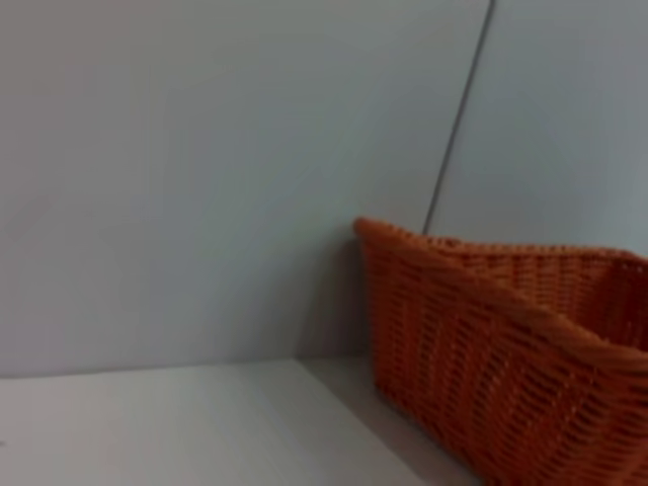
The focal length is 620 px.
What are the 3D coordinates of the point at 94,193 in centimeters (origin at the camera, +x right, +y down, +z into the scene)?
(-10.4, -2.4, 29.1)

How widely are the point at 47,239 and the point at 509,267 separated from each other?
0.273m

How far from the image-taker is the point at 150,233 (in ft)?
1.021

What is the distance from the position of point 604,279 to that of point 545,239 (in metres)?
0.050

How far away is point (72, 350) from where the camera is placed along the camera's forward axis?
31.4cm

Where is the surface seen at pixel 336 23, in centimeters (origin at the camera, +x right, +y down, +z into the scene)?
(1.0, -11.5, 32.0)

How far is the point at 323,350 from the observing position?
15.53 inches

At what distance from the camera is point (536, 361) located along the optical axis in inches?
10.27

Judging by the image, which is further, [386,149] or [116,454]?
[386,149]

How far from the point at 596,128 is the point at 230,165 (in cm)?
28.0

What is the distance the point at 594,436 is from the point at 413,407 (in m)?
0.106

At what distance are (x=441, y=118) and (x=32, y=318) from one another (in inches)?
9.90

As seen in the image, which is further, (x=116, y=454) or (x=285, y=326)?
(x=285, y=326)

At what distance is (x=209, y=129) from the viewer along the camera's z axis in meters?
0.307

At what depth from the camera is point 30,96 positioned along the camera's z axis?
0.264 metres

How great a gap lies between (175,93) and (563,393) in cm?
21.6

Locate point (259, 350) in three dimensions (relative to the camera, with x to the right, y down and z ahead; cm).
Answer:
(-3.5, 6.3, 37.0)

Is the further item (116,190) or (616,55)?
(616,55)

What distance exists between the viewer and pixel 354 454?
0.301 m

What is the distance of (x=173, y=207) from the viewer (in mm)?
312

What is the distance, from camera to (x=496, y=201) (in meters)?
0.424
